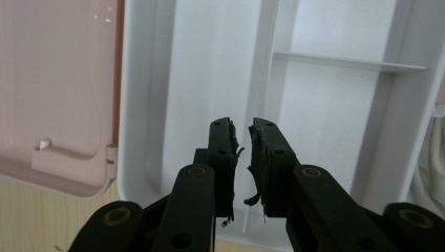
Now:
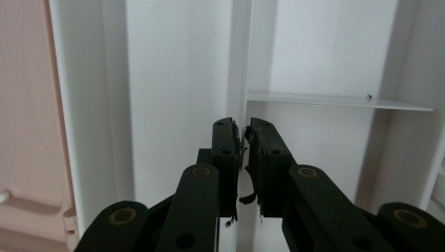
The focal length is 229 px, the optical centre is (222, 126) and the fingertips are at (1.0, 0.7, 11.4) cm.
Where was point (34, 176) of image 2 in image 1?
[73, 127]
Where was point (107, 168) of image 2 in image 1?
[144, 115]
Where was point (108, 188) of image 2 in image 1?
[144, 132]
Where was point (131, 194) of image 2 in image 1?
[161, 144]
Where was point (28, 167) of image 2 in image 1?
[70, 118]
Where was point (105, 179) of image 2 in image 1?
[142, 123]
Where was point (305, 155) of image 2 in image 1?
[317, 118]
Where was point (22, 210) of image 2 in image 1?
[60, 155]
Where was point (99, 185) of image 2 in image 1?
[137, 126]
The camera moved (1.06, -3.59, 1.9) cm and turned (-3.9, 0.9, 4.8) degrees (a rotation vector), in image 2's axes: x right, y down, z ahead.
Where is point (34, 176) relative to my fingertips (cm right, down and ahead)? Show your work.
Same point in image 1: (73, 127)
Lens distortion: small
With the camera's turn undone = (73, 127) rotated by (3.9, -0.9, -4.8) degrees = (68, 124)
Parallax in y = 124 - 176 = -52 px
Pixels from centre = 124 - 126 = -2 px
Depth = (focal length · move down - pixels from centre · move ahead) / parallax = (229 · (-3.59) - (-2) · 1.9) / (-52) = (-822.11 - (-3.8)) / (-52) = -818.31 / (-52) = 15.7 cm
Right of the camera ≈ -13.1 cm
Down from the camera ≈ 3.5 cm
Offset = (right, down, depth) - fingertips = (-13.1, 3.5, 15.7) - (1.0, 0.7, 11.4) = (-14.1, 2.8, 4.3) cm
Between the fingers? no
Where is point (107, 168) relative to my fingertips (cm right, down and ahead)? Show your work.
Same point in image 1: (144, 115)
Lens distortion: small
With the camera's turn undone = (144, 115) rotated by (3.9, -0.9, -4.8) degrees = (138, 106)
Parallax in y = 106 - 168 = -62 px
Pixels from centre = 106 - 126 = -20 px
Depth = (focal length · move down - pixels from centre · move ahead) / parallax = (229 · (-3.59) - (-20) · 1.9) / (-62) = (-822.11 - (-38)) / (-62) = -784.11 / (-62) = 12.6 cm
Right of the camera = (x - centre x) · depth / focal length = (107 - 222) · 12.6 / 229 = -6.3 cm
Down from the camera = (y - centre y) · depth / focal length = (168 - 126) · 12.6 / 229 = 2.3 cm
Offset = (right, down, depth) - fingertips = (-6.3, 2.3, 12.6) - (1.0, 0.7, 11.4) = (-7.3, 1.6, 1.2) cm
Between the fingers? no
